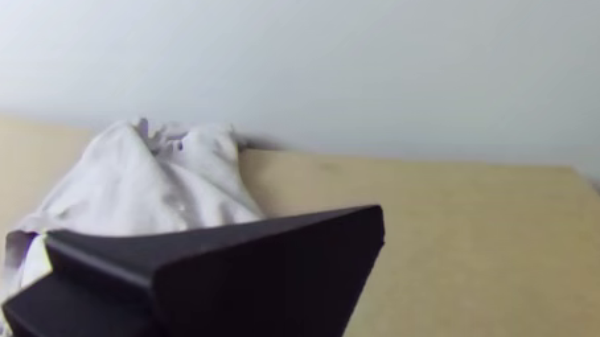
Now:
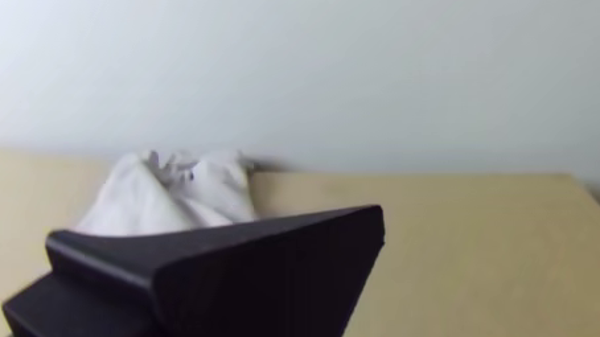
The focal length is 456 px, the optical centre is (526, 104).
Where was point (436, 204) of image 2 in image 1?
[432, 188]
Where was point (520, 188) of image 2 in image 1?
[519, 178]
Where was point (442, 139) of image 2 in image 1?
[441, 125]
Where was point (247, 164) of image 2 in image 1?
[239, 139]
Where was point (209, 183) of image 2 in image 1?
[197, 152]
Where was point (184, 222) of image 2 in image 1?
[167, 187]
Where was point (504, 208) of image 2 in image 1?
[502, 196]
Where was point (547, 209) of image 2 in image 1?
[548, 199]
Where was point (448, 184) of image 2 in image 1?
[446, 170]
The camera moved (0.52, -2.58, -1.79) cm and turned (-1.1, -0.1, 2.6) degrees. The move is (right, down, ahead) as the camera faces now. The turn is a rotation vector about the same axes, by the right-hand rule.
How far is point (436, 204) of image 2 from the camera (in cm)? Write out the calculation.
Match in image 1: (432, 188)
Lens distortion: small
With the camera's turn undone = (432, 188) rotated by (1.1, 0.1, -2.6) degrees = (437, 183)
Shift in y = 183 − 204 = -21 px
Pixels from centre = 183 − 104 = 79 px
Depth = (focal length × move down − pixels from centre × move ahead) / shift = (456 × (-2.58) − 79 × (-1.79)) / (-21) = (-1176.48 − (-141.41)) / (-21) = -1035.07 / (-21) = 49.3 cm
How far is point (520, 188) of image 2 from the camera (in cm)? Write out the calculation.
Match in image 1: (519, 178)
Lens distortion: small
With the camera's turn undone = (519, 178) rotated by (1.1, 0.1, -2.6) degrees = (523, 169)
Shift in y = 169 − 188 = -19 px
Pixels from centre = 169 − 104 = 65 px
Depth = (focal length × move down − pixels from centre × move ahead) / shift = (456 × (-2.58) − 65 × (-1.79)) / (-19) = (-1176.48 − (-116.35)) / (-19) = -1060.13 / (-19) = 55.8 cm
